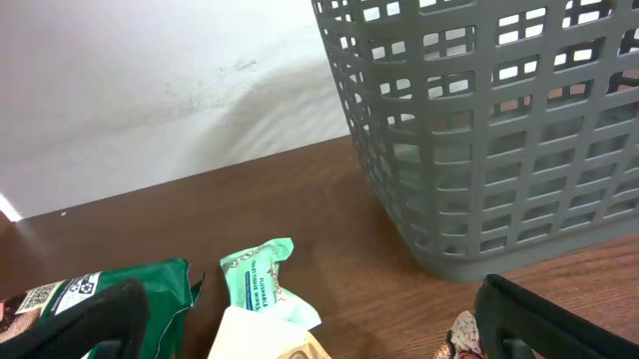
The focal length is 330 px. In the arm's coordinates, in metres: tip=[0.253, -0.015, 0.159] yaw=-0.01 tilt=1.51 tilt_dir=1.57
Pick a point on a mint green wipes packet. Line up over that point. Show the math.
Mint green wipes packet: at (258, 276)
Spot straight below the gripper: below the image
Error right in the image ≈ -0.083 m
Error up in the image ≈ 0.142 m
Image right, in the arm's axes = (cos(yaw), sin(yaw)) = (cos(-0.01), sin(-0.01)) = (1.000, -0.010)
Image up, in the arm's axes = (-sin(yaw), cos(yaw)) = (0.010, 1.000)
Move = error right · image right + error up · image up = -0.083 · (1.000, -0.010) + 0.142 · (0.010, 1.000) = (-0.082, 0.143) m
New position = tip + move = (0.253, -0.015) + (-0.082, 0.143) = (0.171, 0.128) m
Distance to move = √((-0.082)² + 0.143²) = 0.165 m
Lined up already (within 0.02 m)? 0.165 ≥ 0.02, so no
